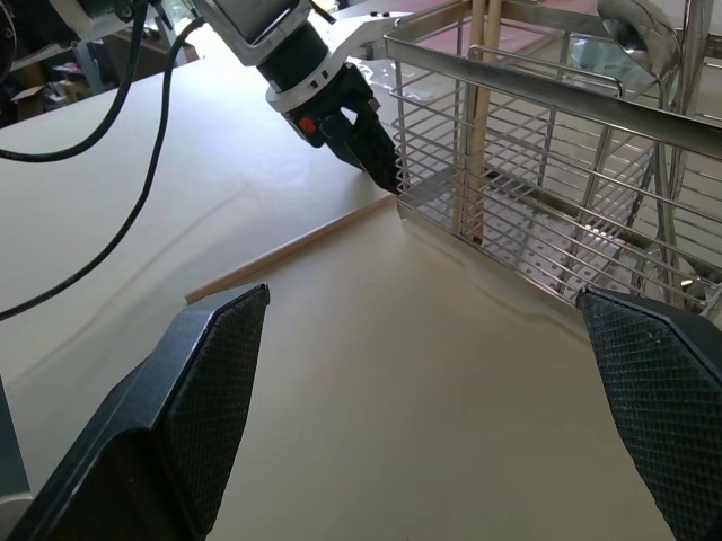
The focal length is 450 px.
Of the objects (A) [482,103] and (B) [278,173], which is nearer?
(A) [482,103]

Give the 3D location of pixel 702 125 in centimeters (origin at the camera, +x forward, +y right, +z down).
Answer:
(14.1, 11.2, -4.7)

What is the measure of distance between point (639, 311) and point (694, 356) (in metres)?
0.016

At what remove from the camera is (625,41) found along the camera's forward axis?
0.187 metres

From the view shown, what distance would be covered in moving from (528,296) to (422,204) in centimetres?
11.2

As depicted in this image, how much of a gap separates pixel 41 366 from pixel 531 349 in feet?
1.032

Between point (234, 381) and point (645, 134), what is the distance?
16.3 centimetres

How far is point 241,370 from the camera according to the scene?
83 millimetres

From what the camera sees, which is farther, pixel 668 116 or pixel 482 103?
pixel 482 103

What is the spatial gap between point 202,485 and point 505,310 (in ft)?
0.822

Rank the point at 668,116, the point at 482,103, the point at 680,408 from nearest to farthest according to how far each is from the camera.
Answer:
the point at 680,408 < the point at 668,116 < the point at 482,103

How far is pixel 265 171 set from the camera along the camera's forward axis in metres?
0.438

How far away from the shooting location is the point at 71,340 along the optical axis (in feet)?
0.997

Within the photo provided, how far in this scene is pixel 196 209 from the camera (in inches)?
15.88

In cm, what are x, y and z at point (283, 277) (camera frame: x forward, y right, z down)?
(32.9, -5.3, 0.5)

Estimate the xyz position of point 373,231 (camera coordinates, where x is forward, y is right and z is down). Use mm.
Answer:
(356, 14, -31)

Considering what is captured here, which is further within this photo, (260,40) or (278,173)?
(278,173)

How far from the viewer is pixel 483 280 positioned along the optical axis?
0.304 meters

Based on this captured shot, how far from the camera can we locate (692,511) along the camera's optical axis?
0.065 m

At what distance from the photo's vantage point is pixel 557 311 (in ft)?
0.890

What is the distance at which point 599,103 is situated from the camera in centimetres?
16.5

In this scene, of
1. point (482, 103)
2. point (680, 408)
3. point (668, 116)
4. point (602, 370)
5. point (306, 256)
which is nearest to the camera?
point (680, 408)

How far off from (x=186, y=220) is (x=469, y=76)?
0.278 m
